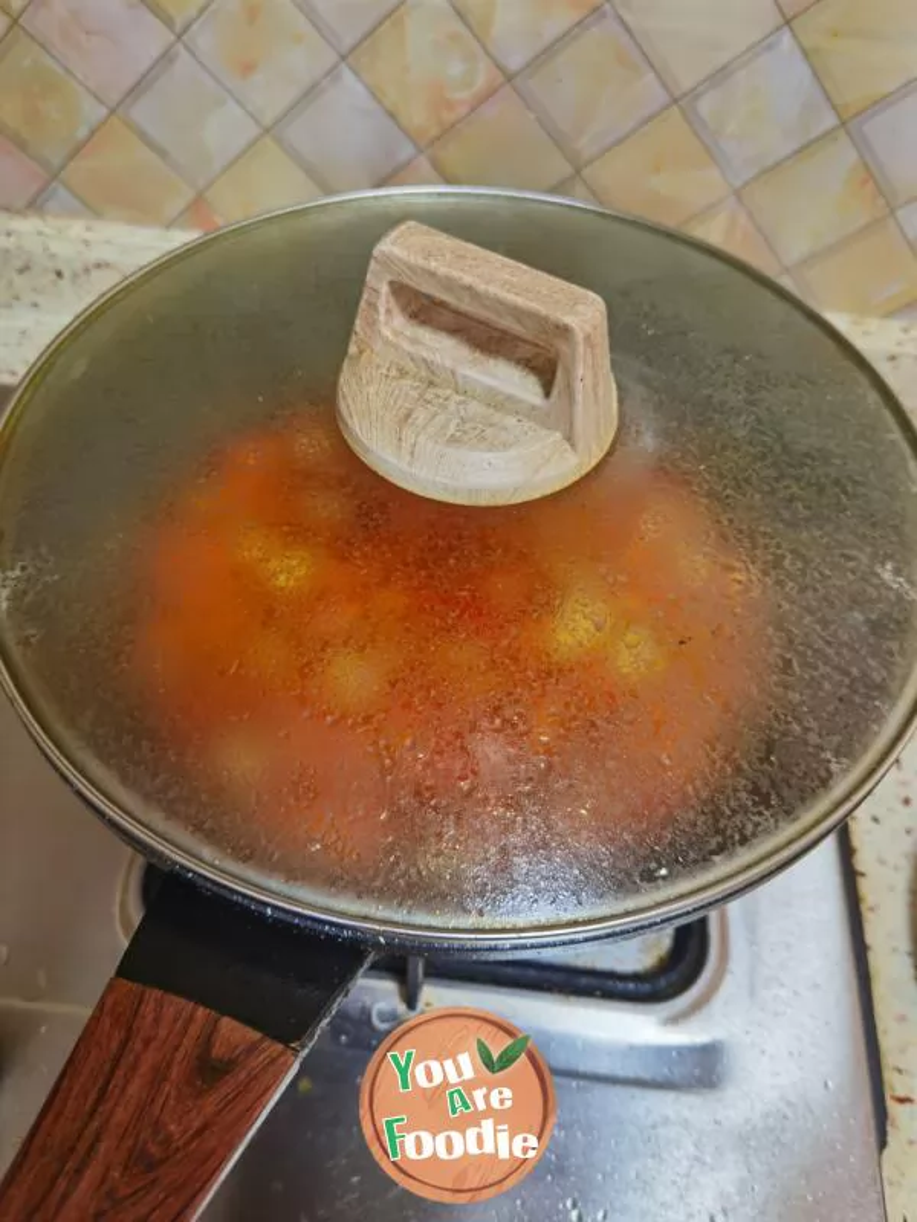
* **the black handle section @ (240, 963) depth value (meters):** 0.39
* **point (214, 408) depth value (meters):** 0.44
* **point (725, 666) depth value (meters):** 0.40
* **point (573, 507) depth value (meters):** 0.42
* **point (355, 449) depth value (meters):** 0.43
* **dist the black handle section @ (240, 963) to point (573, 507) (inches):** 6
